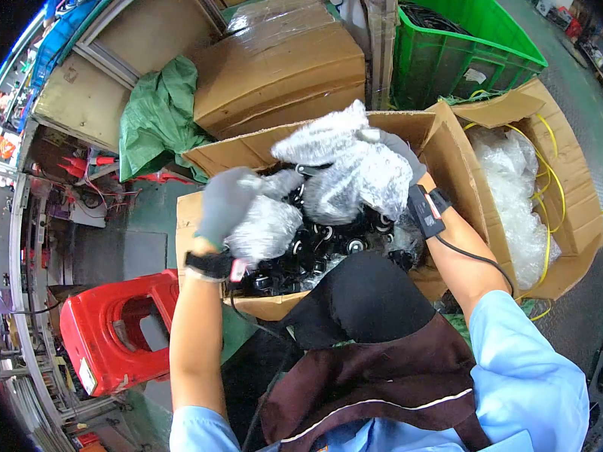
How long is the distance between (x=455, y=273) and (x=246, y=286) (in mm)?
453

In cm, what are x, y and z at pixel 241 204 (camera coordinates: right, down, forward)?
(-8.7, -3.1, 32.5)

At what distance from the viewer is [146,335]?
2.608 ft

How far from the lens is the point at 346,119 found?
294 millimetres

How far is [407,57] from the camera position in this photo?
0.462 metres

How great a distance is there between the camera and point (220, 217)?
305mm

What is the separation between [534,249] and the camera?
1.123 ft

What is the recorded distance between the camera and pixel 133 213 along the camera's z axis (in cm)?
96.7

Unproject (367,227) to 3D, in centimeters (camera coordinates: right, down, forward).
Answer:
(16.4, 0.3, 56.0)

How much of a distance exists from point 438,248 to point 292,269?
32.4cm

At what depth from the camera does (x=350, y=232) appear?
54.7 centimetres

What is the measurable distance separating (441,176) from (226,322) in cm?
80.2

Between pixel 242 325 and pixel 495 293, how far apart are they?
0.746m

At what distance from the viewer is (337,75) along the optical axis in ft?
1.407

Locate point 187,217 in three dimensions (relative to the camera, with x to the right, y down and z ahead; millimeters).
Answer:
(-302, -23, 558)

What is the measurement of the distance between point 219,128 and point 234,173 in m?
0.252

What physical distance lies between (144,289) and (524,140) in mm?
1237

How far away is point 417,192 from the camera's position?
0.266m
